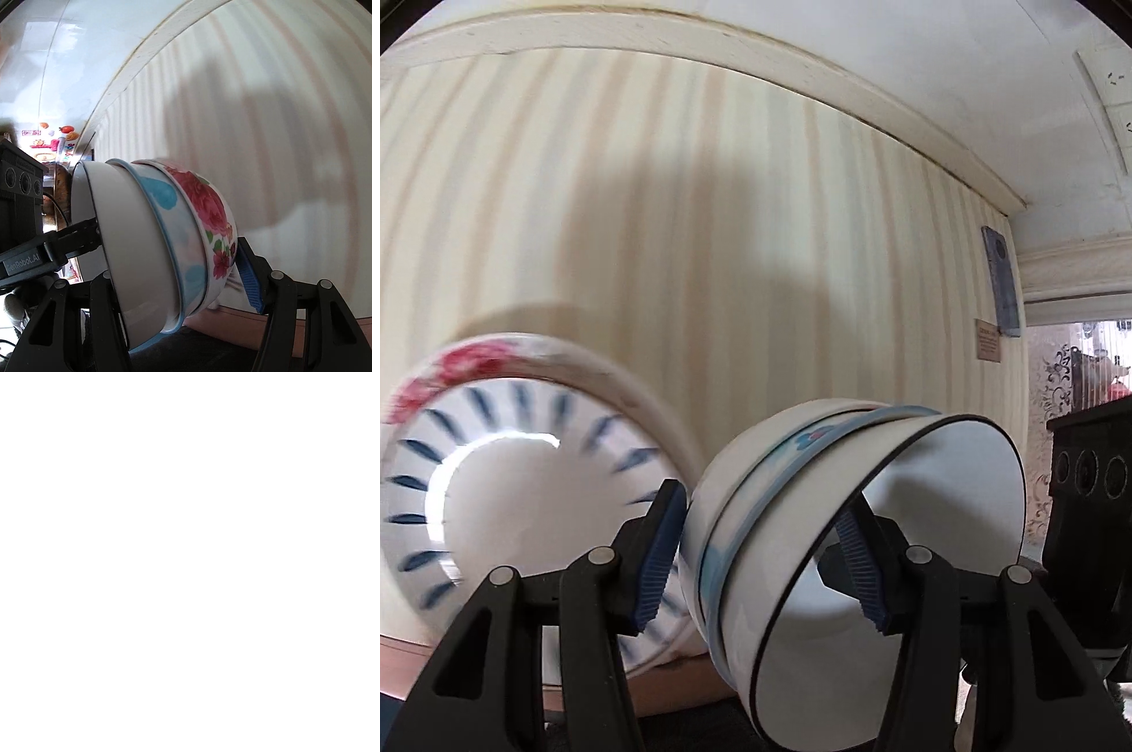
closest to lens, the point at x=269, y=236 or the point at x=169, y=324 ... The point at x=169, y=324.
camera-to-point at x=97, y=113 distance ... 46.8 centimeters.
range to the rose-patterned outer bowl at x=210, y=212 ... 9.2 centimeters.
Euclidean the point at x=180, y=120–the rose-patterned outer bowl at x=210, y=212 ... 19.1 centimeters.
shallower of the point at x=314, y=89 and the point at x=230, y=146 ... The point at x=314, y=89.
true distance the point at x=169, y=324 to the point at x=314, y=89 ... 22.0 centimeters.
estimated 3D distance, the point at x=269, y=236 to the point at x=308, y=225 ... 4.4 centimeters.
